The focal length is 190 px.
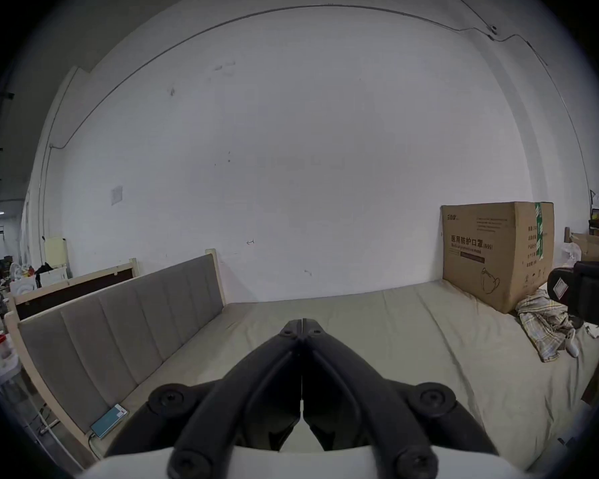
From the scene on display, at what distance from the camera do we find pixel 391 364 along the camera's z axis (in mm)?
472

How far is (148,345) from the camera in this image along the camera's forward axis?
0.49 meters

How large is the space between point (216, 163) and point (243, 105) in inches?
17.97

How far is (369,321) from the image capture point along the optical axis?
769 mm

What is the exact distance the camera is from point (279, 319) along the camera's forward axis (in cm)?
90.4

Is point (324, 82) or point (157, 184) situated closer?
point (324, 82)

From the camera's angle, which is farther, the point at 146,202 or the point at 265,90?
the point at 146,202

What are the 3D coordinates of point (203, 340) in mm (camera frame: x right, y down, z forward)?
(-442, 466, 726)

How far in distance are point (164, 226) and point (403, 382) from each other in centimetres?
163.3

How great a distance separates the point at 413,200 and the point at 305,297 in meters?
0.91

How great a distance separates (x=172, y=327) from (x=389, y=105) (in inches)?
68.51

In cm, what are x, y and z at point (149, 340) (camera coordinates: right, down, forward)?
(-57.3, 38.3, 50.6)

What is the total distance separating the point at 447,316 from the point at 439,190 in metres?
0.80

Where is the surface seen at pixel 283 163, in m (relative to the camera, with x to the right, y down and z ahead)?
(-0.097, -0.458, 1.088)

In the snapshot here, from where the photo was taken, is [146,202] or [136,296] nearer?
[136,296]

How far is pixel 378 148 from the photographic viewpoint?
1.02 meters

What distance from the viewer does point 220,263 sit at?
3.902ft

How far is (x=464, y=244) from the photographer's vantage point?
2.682 ft

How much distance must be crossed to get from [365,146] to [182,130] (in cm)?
132.4

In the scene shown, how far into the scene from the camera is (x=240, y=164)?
111.4 centimetres

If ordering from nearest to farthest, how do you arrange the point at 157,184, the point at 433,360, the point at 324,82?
the point at 433,360, the point at 324,82, the point at 157,184

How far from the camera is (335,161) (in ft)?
3.47

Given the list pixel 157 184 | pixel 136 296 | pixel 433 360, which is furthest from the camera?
pixel 157 184
